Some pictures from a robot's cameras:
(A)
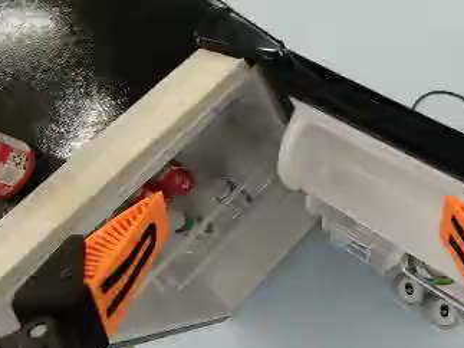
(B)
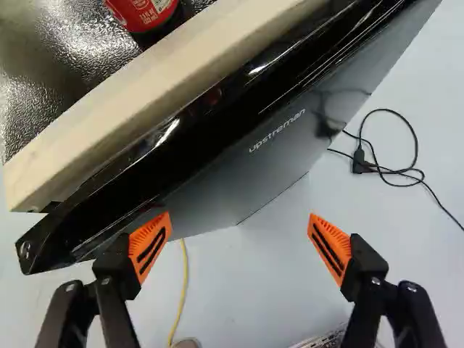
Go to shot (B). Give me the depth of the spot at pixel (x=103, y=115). 5.7 in.
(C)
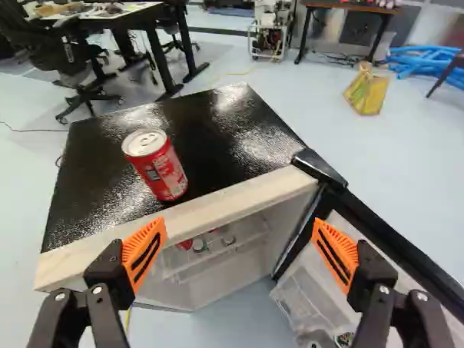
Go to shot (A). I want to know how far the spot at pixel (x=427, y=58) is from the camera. 41.8 in from the camera.
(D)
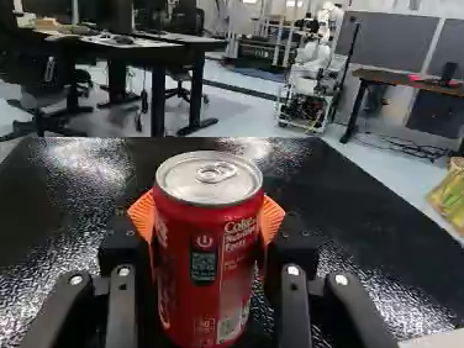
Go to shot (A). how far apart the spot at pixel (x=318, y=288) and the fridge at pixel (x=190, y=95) Close to 31.9 in.
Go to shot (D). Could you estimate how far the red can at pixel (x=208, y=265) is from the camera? It's about 5.9 in away.
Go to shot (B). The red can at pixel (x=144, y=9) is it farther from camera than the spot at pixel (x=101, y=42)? Nope.
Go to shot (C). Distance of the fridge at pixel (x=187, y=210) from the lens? It's roughly 11.3 in from the lens.
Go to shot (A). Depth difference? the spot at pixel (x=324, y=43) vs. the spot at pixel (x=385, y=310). Looks like 12.1 in.
